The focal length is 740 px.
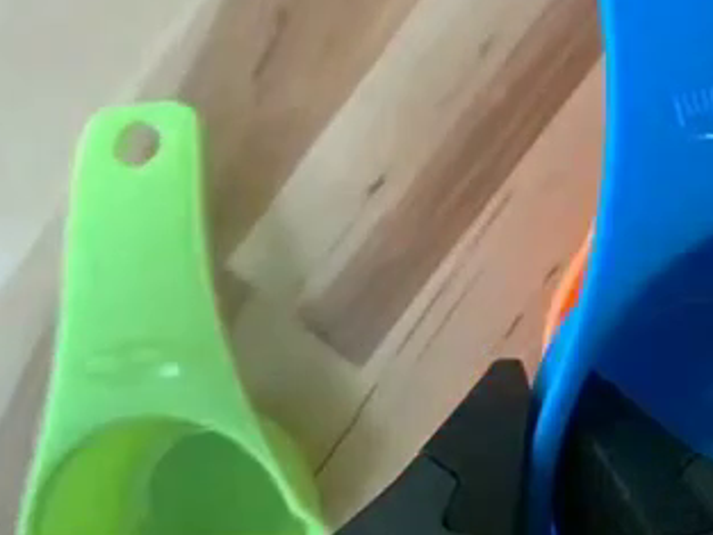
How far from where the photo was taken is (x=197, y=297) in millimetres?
169

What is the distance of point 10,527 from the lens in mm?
217

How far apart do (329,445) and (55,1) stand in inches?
5.29

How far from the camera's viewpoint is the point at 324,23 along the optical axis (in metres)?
0.189

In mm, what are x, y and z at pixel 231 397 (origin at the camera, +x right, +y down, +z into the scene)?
(-26, 28, 166)

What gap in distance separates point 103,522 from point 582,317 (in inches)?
5.99

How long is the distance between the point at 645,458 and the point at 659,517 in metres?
0.011

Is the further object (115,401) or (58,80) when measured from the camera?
(58,80)

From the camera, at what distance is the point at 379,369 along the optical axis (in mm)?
193

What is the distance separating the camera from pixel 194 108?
19.7 centimetres

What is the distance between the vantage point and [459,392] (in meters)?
0.189

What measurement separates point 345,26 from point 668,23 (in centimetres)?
12.0

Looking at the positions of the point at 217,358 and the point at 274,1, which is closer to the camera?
the point at 217,358

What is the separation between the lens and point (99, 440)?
0.175 metres

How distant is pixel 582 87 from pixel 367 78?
0.054 m

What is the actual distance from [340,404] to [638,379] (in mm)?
95

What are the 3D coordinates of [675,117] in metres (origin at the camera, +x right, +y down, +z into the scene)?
(0.035, -0.017, 0.078)

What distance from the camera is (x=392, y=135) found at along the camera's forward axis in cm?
18.8

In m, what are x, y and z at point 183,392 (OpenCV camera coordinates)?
(-0.037, 0.027, 0.168)

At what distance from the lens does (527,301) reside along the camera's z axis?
7.25 inches
